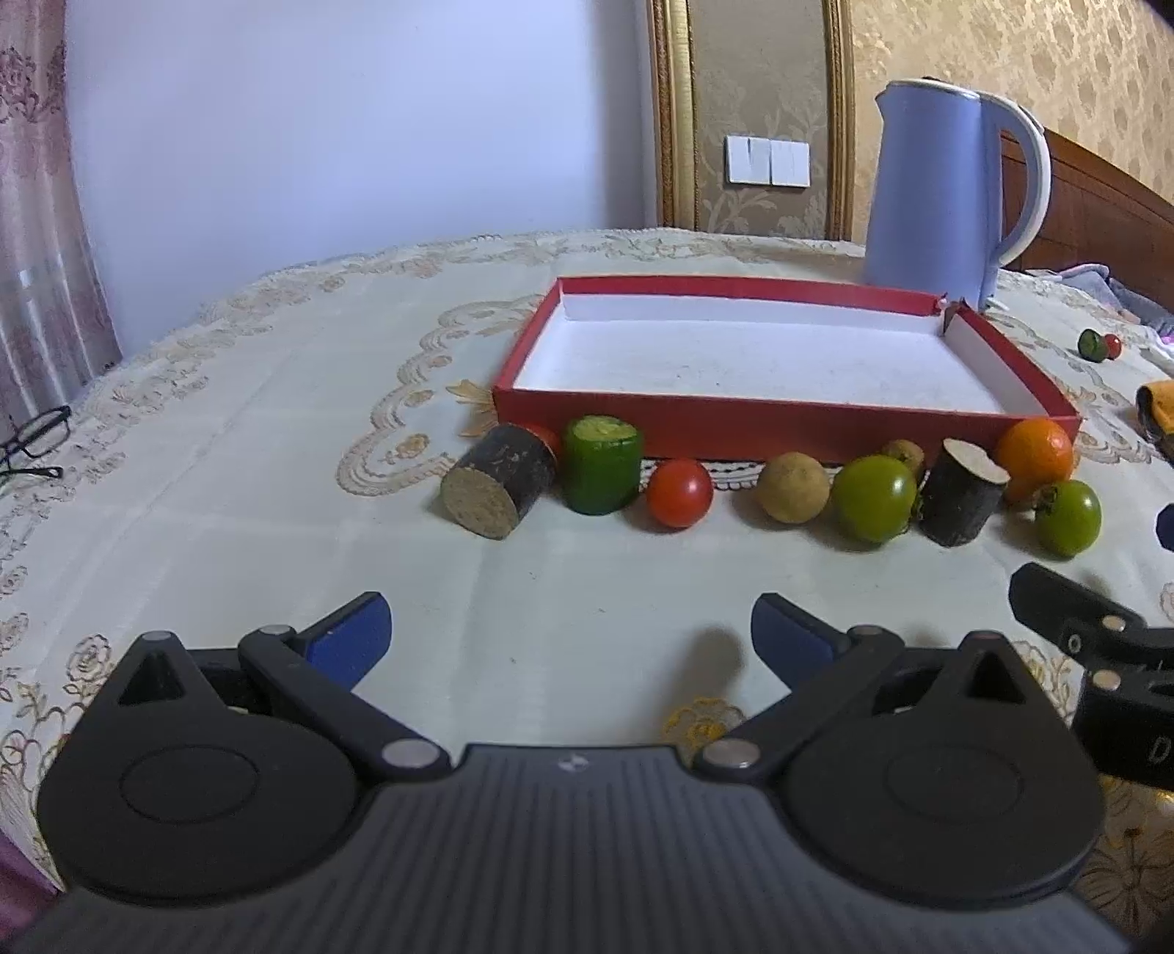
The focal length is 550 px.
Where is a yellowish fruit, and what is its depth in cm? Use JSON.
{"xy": [792, 488], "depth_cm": 19.5}
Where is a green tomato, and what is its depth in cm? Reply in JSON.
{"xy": [874, 492], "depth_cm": 18.1}
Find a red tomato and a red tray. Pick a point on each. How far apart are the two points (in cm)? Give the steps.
Red tomato: at (679, 494), depth ≈ 20.0 cm
Red tray: at (723, 369), depth ≈ 31.8 cm
Gap across the image ≈ 8.6 cm
Depth gap = 31.8 - 20.0 = 11.8 cm
Straight-line distance = √(gap across the image² + depth gap²) = √(8.6² + 11.8²) = 14.6 cm
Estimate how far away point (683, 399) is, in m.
0.23
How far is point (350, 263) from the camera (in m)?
0.67
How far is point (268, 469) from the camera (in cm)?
26.1
